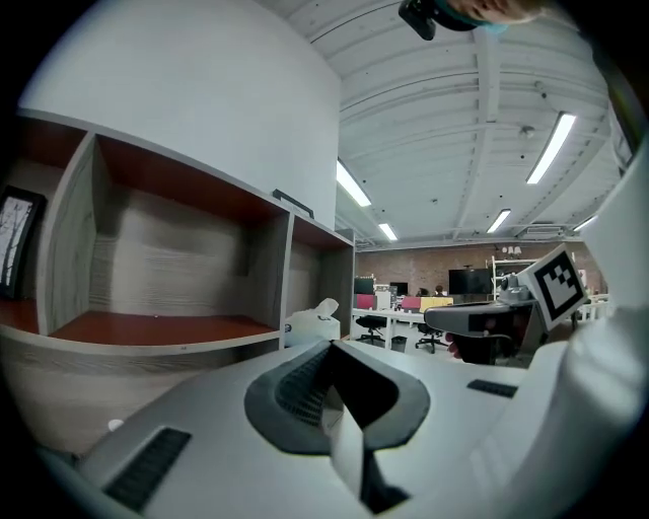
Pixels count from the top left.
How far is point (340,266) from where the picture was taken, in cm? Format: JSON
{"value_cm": 47.7}
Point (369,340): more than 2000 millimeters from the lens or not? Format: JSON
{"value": true}
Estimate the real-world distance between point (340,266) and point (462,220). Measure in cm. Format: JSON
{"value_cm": 400.2}
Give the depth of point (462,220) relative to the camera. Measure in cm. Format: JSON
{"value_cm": 278.8}
